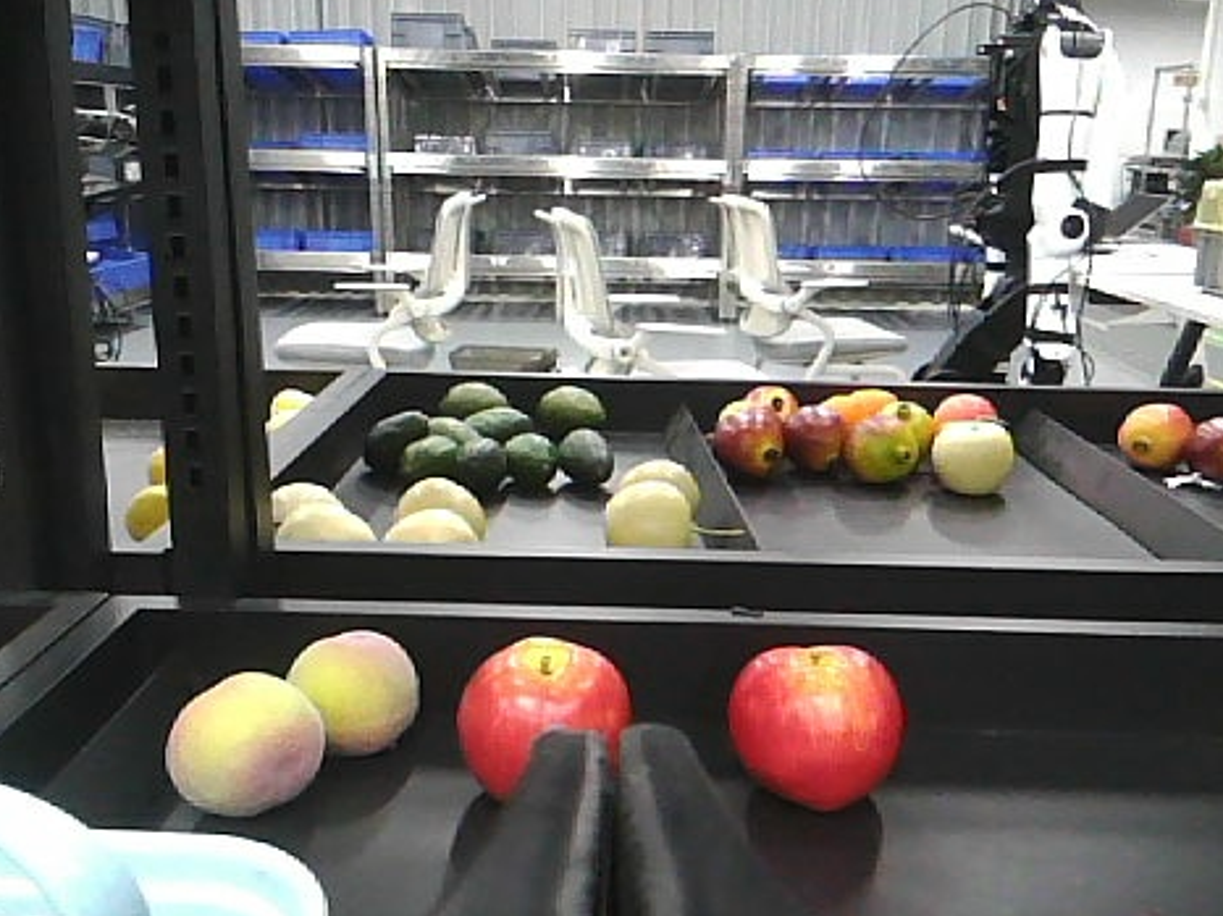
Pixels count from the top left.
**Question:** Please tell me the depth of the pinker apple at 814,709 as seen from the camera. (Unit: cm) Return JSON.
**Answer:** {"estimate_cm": 70.2}

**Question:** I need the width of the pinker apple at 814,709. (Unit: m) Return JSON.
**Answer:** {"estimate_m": 0.095}

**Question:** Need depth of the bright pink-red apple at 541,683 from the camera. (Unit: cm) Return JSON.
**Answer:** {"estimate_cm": 70.2}

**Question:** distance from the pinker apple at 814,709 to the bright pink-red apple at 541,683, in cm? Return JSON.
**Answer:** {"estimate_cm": 14.8}

